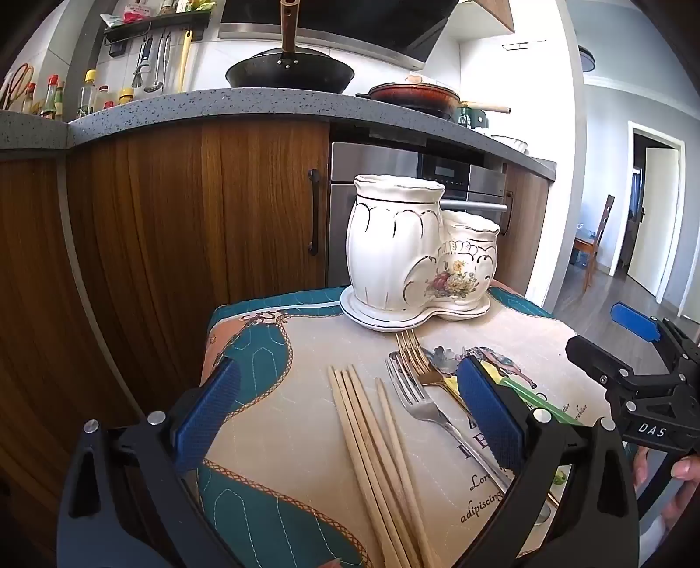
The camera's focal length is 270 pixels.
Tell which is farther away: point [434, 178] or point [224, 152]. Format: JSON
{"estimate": "point [434, 178]"}

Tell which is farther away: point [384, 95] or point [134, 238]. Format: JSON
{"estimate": "point [384, 95]"}

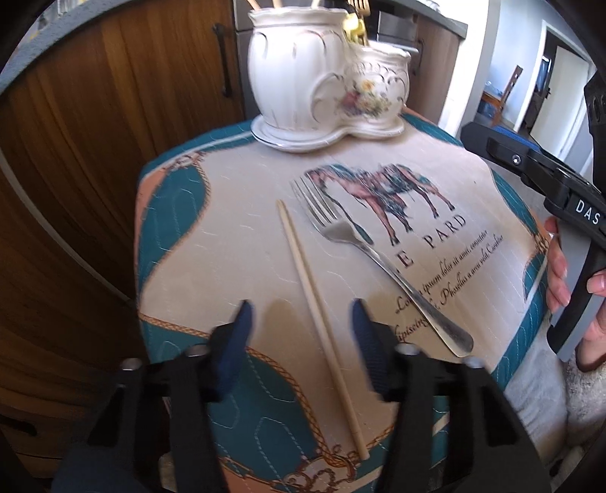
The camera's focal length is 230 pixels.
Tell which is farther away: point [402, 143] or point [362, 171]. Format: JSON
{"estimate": "point [402, 143]"}

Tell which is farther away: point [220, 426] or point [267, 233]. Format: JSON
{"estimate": "point [267, 233]"}

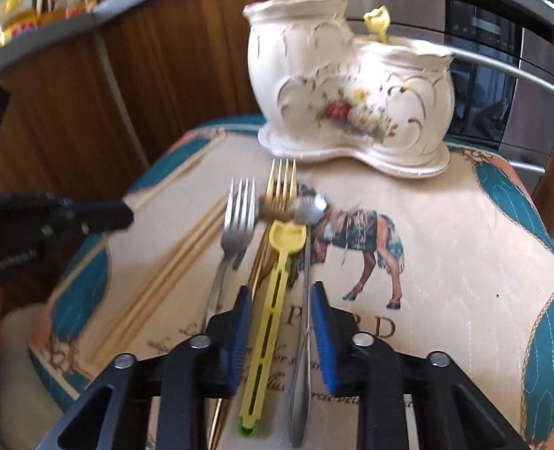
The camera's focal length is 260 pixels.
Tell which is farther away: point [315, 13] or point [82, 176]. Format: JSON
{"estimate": "point [82, 176]"}

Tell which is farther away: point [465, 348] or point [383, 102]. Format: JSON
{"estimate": "point [383, 102]"}

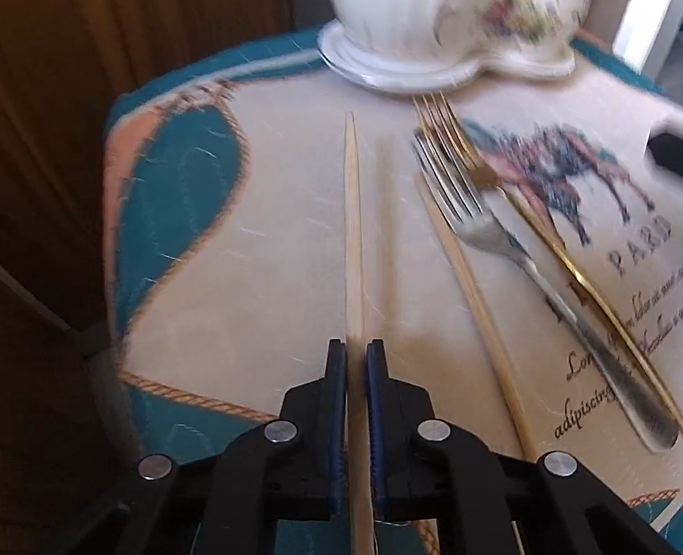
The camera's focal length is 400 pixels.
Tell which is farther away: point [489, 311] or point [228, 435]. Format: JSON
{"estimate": "point [489, 311]"}

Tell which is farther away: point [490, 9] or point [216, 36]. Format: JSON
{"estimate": "point [216, 36]"}

